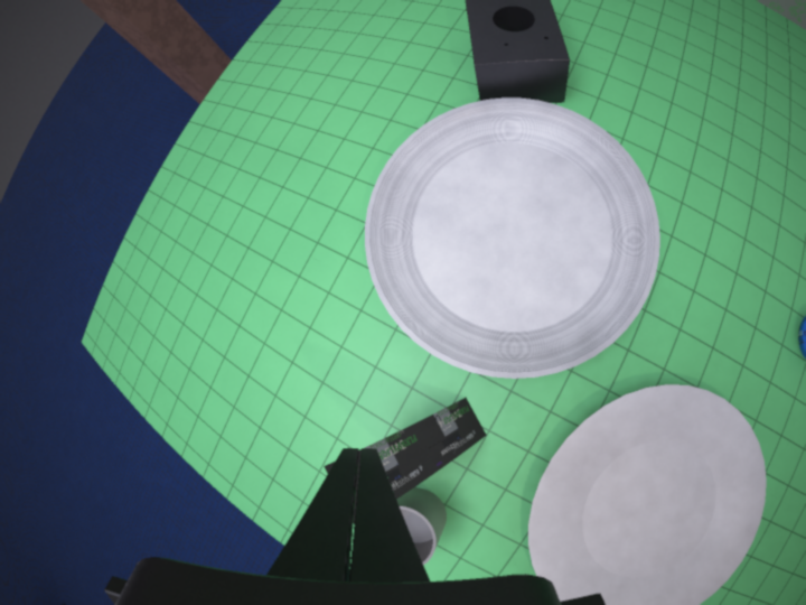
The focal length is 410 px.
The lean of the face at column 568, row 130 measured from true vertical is 58°.
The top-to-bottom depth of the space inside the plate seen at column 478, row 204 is 23 mm.
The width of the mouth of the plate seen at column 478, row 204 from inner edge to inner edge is 269 mm.
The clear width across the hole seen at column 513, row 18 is 45 mm.
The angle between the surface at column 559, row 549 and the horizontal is 21°.
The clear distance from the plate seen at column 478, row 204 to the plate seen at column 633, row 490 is 43 mm.
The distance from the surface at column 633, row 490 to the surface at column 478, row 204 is 309 mm.
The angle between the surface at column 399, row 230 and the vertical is 62°.
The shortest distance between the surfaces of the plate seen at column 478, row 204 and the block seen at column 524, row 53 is 10 mm.
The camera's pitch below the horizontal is 72°.
